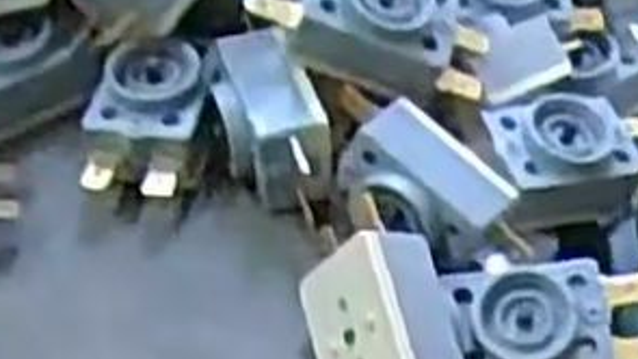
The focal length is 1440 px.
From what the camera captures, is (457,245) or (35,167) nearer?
(457,245)

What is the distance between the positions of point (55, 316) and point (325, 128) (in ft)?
0.247

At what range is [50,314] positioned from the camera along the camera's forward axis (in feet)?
1.094

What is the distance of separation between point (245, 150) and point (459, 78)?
0.055 meters

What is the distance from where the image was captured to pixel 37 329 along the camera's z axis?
1.088 feet

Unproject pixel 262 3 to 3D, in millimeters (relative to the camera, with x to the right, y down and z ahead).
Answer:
(-13, -41, 341)

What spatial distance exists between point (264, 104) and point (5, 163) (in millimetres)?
72

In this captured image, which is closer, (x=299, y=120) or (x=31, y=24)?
(x=299, y=120)

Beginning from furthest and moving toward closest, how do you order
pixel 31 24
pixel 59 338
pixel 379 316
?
pixel 31 24, pixel 59 338, pixel 379 316

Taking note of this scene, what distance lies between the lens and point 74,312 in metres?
0.333

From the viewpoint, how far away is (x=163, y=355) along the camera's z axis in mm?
325

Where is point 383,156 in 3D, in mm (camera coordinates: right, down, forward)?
(15, -5, 330)

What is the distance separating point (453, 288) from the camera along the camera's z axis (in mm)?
320

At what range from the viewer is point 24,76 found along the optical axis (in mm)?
363

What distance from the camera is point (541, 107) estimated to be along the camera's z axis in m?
0.354

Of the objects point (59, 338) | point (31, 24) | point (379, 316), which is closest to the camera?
point (379, 316)

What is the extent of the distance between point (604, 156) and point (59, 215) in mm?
133

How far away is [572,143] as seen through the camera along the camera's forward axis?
0.354m

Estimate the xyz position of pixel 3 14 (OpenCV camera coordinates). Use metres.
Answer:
(-0.078, -0.041, 0.367)

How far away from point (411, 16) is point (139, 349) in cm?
10.0

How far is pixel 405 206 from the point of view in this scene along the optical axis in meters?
0.329

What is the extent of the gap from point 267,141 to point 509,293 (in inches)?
2.61
